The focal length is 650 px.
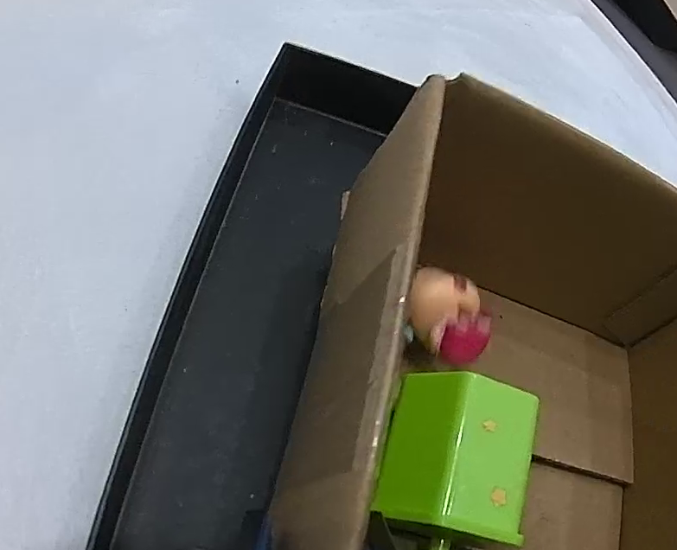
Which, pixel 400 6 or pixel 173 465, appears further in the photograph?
pixel 400 6

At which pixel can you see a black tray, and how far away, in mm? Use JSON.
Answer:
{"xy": [204, 334], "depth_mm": 232}

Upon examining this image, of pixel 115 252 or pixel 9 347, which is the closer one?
pixel 9 347

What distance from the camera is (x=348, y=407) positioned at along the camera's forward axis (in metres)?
0.141

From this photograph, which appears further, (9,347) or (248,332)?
(248,332)

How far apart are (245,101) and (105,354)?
0.475 feet

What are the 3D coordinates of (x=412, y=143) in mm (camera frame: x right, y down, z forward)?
(20, -36, 174)

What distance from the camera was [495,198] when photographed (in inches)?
8.77

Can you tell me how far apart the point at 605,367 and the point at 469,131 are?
0.425ft

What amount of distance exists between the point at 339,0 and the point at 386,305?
287mm

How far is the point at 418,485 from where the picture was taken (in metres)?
0.178

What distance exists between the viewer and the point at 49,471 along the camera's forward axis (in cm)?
19.1

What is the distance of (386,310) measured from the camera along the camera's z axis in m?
0.142

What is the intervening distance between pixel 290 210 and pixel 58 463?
139 millimetres

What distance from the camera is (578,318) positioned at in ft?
0.872

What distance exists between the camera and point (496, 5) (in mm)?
418

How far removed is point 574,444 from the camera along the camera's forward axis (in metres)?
0.240

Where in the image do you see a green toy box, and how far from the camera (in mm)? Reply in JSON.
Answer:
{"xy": [455, 463], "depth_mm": 176}

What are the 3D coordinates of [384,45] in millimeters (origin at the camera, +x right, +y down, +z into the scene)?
(27, -134, 357)
